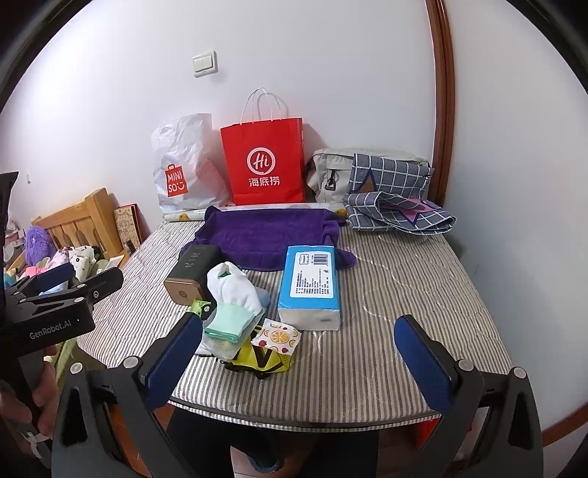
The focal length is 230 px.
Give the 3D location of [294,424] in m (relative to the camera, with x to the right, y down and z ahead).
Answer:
(-0.005, 0.233, 0.237)

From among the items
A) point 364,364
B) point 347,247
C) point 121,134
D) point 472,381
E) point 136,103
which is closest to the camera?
point 472,381

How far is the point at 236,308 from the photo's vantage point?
33.1 cm

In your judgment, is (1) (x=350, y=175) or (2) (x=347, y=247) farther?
(1) (x=350, y=175)

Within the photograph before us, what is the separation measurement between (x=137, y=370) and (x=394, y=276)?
46.1 cm

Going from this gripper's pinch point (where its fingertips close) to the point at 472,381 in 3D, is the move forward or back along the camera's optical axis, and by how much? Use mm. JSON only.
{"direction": "back", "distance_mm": 76}

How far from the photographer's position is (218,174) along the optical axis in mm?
681

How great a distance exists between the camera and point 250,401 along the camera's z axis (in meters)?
0.25

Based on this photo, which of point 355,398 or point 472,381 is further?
point 355,398

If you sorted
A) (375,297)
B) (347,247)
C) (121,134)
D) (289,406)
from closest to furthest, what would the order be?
(289,406)
(375,297)
(347,247)
(121,134)

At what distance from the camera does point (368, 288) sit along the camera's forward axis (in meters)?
0.42

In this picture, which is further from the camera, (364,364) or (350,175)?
(350,175)

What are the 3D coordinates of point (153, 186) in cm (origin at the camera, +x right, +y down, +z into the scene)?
(-62.4, -27.2, 80.1)

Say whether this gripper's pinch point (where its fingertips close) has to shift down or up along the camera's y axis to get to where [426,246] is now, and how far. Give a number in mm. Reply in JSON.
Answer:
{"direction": "up", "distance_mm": 46}

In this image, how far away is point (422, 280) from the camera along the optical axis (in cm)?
42.1

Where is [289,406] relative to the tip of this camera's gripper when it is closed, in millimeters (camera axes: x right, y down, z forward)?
(-14, 171, 120)

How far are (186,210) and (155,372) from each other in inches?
27.94

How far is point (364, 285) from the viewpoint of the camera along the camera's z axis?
423 millimetres

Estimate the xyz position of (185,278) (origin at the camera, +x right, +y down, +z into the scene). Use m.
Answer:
(-0.202, 0.050, 0.368)

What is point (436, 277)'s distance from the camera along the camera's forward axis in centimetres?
42.5

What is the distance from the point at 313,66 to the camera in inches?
21.24

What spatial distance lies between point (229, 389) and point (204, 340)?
85mm

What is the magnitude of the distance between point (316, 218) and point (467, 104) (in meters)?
0.61

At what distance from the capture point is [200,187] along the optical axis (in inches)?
25.00

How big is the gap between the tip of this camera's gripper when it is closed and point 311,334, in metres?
0.24

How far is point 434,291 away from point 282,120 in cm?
57.0

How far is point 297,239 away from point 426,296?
323 millimetres
